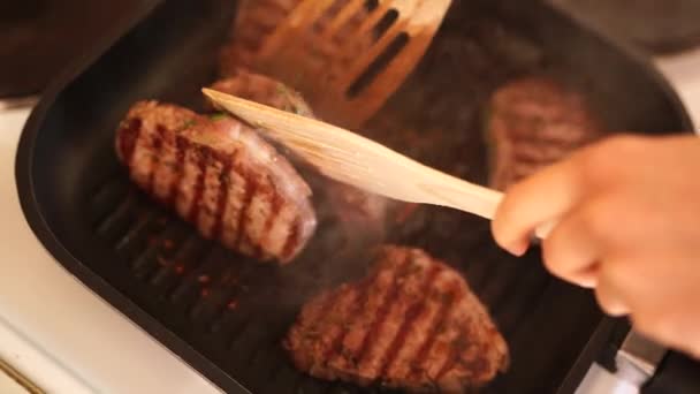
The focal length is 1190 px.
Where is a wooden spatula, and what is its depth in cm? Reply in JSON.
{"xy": [362, 158], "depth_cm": 50.3}
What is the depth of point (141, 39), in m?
0.590
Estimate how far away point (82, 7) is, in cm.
62.8
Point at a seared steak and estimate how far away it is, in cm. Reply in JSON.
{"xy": [218, 177], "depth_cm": 54.9}
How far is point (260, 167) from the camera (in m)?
0.538
